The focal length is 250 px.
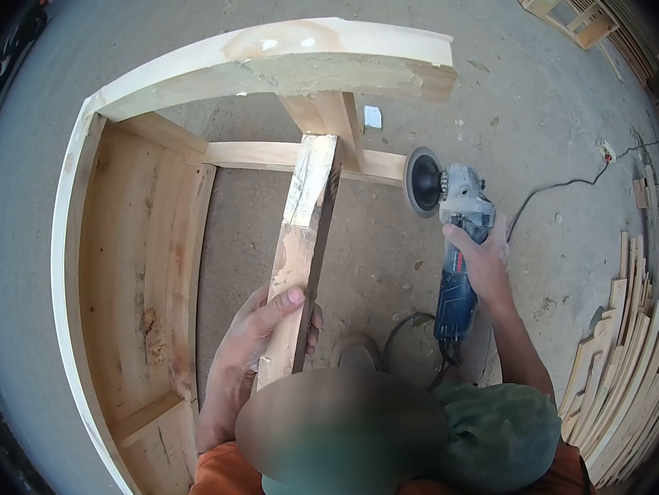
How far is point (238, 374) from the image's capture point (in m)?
0.24

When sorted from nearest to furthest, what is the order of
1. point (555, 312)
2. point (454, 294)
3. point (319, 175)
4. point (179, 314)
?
1. point (319, 175)
2. point (454, 294)
3. point (179, 314)
4. point (555, 312)

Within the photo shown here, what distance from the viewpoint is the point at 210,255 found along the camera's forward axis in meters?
0.49

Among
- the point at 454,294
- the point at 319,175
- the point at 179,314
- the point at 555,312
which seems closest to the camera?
the point at 319,175

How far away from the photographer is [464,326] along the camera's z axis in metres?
0.32

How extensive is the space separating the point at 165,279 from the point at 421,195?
1.681 ft

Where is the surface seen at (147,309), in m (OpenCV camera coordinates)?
(-0.367, 0.125, 0.403)

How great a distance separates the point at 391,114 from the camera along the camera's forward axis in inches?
19.49

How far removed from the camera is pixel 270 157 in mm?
395

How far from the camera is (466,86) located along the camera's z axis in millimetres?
531

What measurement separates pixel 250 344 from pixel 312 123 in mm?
218

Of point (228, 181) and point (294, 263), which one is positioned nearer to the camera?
point (294, 263)

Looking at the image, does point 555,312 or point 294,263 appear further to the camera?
point 555,312

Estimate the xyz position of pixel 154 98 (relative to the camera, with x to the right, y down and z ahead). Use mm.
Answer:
(-167, -141, 166)

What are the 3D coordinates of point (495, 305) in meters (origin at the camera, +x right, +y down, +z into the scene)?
(0.207, 0.072, 0.261)

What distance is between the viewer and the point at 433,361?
0.52 meters

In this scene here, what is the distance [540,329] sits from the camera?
509 millimetres

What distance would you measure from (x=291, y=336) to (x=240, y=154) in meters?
0.32

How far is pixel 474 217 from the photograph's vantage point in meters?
0.28

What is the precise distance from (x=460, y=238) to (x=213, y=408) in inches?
15.04

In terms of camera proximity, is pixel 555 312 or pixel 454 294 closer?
pixel 454 294

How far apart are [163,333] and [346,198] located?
49.9 centimetres

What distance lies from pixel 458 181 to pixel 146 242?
0.53 m
